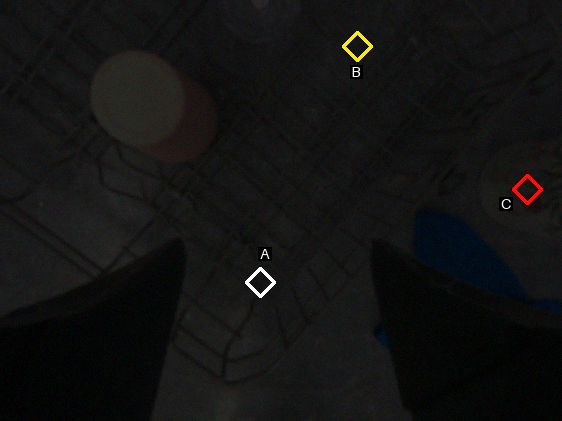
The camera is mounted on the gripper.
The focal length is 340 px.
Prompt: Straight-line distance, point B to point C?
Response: 22.2 centimeters

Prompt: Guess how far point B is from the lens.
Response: 35.4 centimeters

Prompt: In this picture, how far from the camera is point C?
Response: 33.6 centimeters

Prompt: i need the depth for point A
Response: 39.4 centimeters

